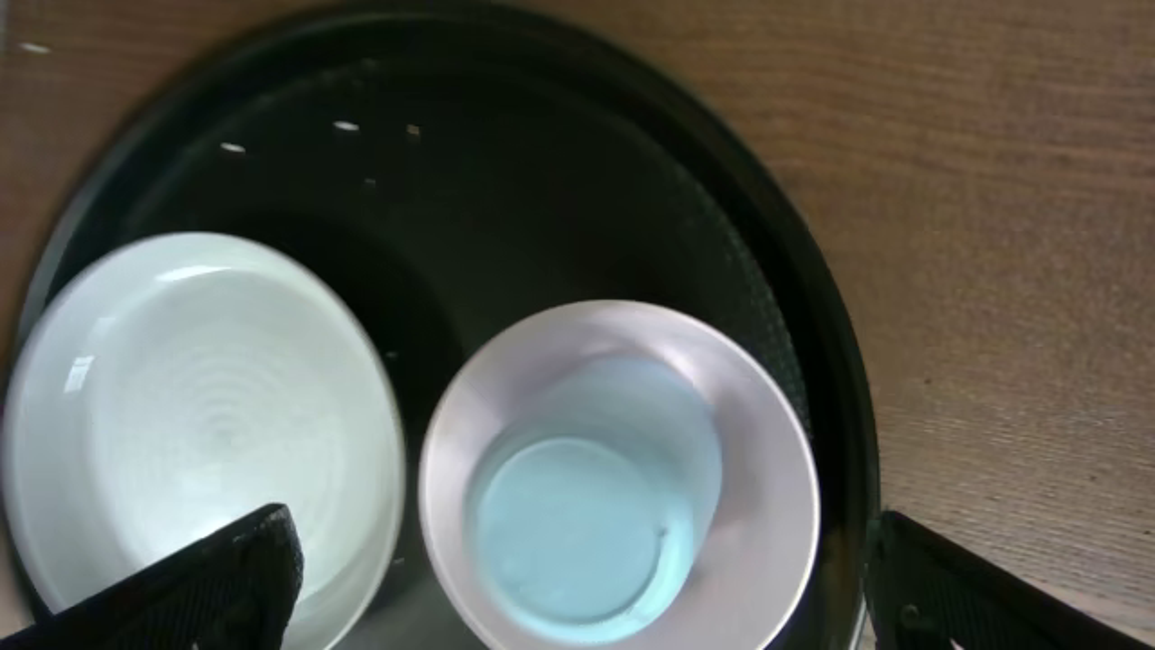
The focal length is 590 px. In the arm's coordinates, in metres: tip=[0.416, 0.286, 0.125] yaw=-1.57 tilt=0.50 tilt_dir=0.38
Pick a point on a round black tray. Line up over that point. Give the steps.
Round black tray: at (439, 145)
Spot straight below the gripper: (605, 483)
Error right in the picture ≈ -0.081 m
Error up in the picture ≈ 0.112 m
Picture right, in the arm's axes = (cos(yaw), sin(yaw)) = (cos(-1.57), sin(-1.57)) = (0.001, -1.000)
Picture up, in the arm's axes = (-sin(yaw), cos(yaw)) = (1.000, 0.001)
Move = error right · picture right + error up · picture up = -0.081 · (0.001, -1.000) + 0.112 · (1.000, 0.001) = (0.112, 0.081) m
New position = tip + move = (0.416, 0.286) + (0.112, 0.081) = (0.528, 0.367) m
Distance to move = √(0.112² + 0.081²) = 0.138 m
Lined up to begin with (within 0.02 m)? 0.138 ≥ 0.02, so no
